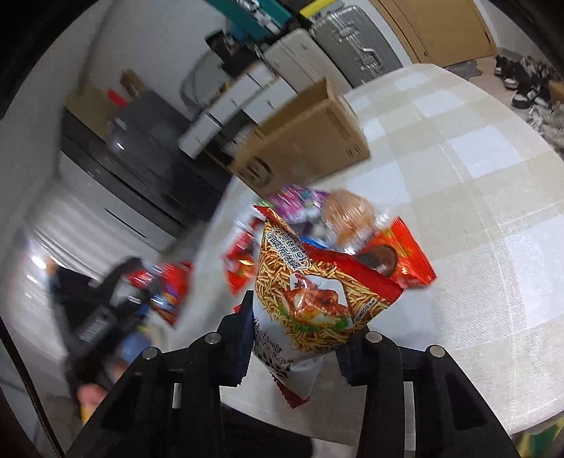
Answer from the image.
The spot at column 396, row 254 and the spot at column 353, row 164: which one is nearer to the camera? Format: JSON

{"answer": "spot at column 396, row 254"}

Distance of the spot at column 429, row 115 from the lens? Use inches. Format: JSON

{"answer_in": 8.7}

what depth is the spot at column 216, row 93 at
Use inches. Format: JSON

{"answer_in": 50.3}

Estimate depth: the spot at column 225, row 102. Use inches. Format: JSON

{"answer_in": 49.4}

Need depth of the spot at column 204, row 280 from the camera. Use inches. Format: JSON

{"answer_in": 15.0}

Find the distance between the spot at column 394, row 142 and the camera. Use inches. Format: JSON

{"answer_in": 9.6}

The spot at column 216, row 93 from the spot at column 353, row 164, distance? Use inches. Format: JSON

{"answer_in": 56.8}

